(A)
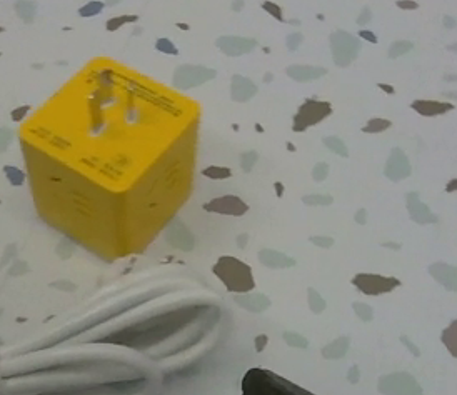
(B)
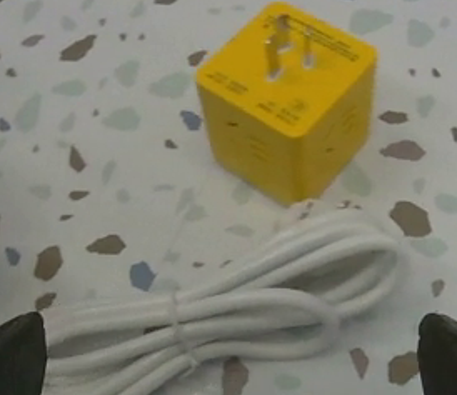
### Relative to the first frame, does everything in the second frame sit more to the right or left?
right

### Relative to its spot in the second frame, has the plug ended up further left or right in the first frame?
left

